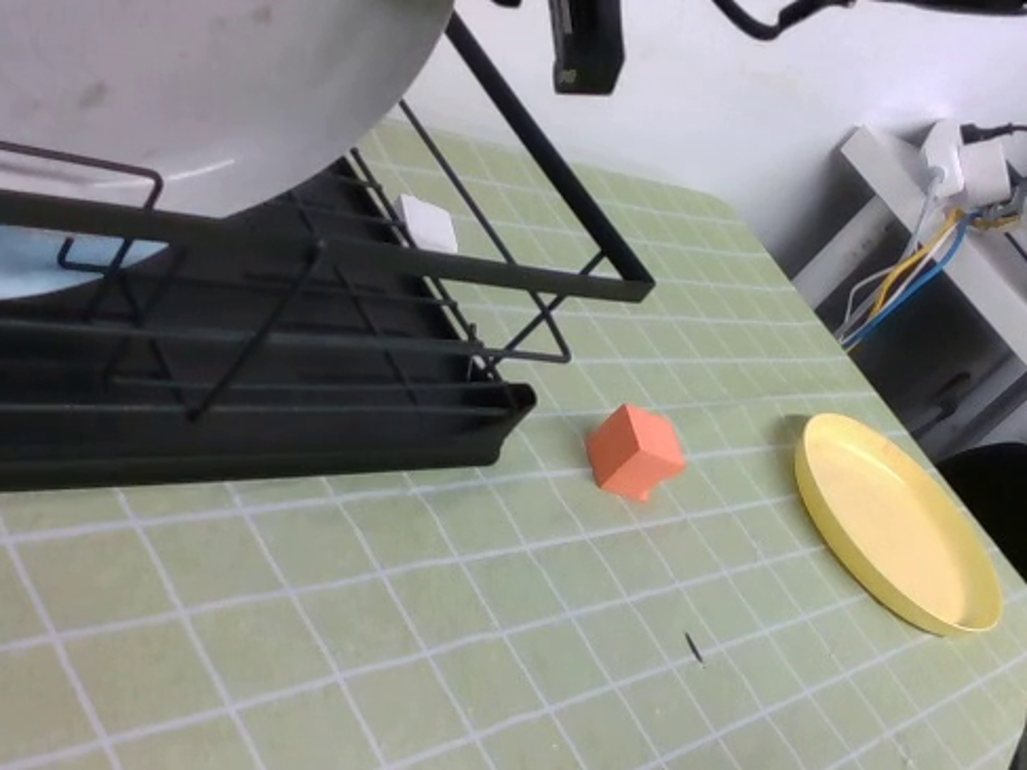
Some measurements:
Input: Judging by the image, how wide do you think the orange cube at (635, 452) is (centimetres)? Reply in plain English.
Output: From the image, the width of the orange cube at (635, 452) is estimated at 5.5 cm.
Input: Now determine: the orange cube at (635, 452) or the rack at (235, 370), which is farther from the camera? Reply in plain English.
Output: Checking the orange cube at (635, 452) against the rack at (235, 370), the farther from the camera turns out to be the orange cube.
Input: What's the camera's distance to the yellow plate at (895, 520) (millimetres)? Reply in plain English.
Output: The estimated depth of the yellow plate at (895, 520) from the camera is 949 mm.
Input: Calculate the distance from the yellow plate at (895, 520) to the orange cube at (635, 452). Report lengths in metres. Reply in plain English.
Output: The direct distance between the yellow plate at (895, 520) and the orange cube at (635, 452) works out to 0.319 m.
